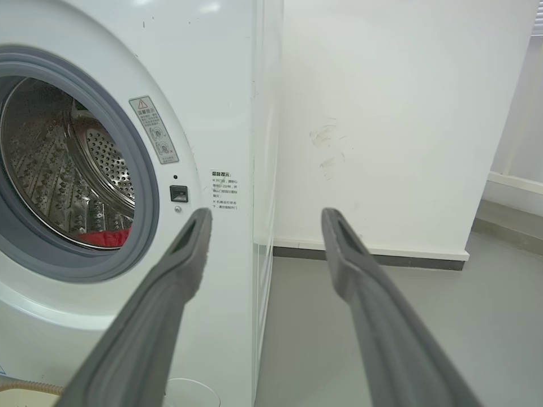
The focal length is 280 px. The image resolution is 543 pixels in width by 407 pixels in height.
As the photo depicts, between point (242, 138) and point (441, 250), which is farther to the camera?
point (441, 250)

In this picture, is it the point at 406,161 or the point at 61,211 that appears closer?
the point at 61,211

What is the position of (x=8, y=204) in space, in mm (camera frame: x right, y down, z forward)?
(-464, 2, 460)

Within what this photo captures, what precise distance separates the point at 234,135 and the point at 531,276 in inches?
48.60

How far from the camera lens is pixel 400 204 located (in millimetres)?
935

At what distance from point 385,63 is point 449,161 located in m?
0.361

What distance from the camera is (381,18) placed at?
0.742 metres

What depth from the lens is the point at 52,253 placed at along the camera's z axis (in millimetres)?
459

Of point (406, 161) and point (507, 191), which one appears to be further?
point (507, 191)

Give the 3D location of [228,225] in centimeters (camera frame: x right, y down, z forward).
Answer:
(-5.5, 2.8, 34.6)

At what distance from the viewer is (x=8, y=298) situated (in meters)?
0.452

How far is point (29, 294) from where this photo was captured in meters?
0.462

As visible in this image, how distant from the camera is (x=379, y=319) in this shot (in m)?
0.071

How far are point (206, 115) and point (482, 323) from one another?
3.099ft

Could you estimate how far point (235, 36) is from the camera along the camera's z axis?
0.264m

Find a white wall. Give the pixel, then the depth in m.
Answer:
(382, 142), 0.870 m

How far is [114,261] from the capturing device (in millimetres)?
408

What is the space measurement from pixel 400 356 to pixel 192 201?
0.325m
